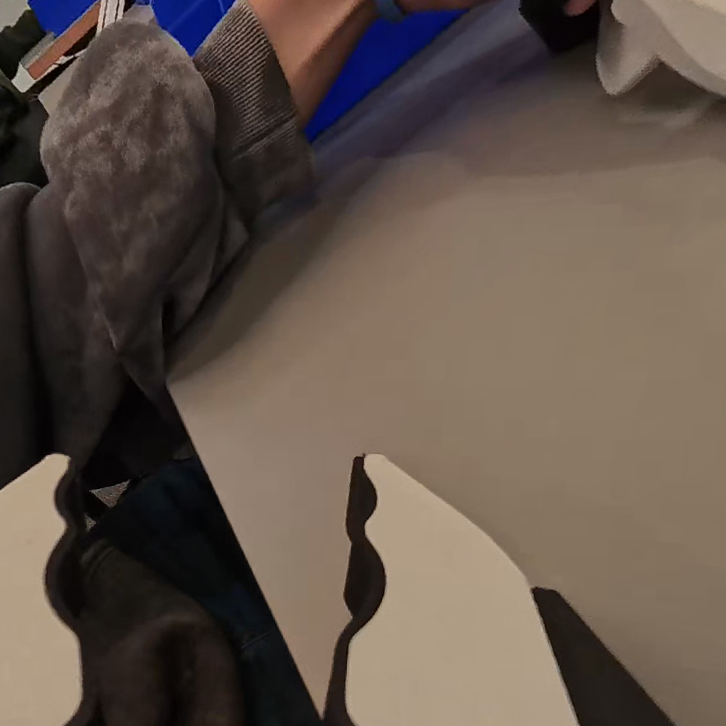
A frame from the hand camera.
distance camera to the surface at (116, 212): 0.31 m
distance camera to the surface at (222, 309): 0.36 m
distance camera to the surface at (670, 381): 0.20 m
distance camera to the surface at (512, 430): 0.21 m
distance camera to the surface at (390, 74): 0.47 m
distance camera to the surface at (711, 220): 0.24 m
